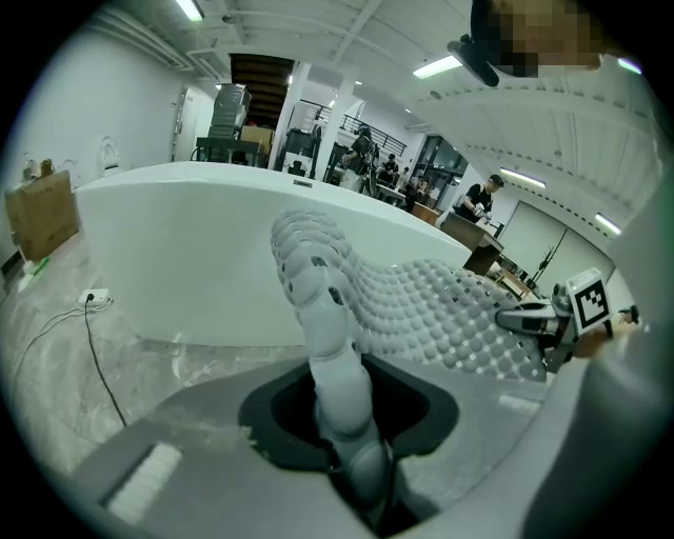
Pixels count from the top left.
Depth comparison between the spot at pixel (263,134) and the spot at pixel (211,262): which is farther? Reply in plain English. That's the spot at pixel (263,134).
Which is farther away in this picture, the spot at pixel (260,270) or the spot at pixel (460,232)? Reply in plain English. The more distant is the spot at pixel (460,232).
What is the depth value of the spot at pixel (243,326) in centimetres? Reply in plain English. Somewhere near 45.7 centimeters.
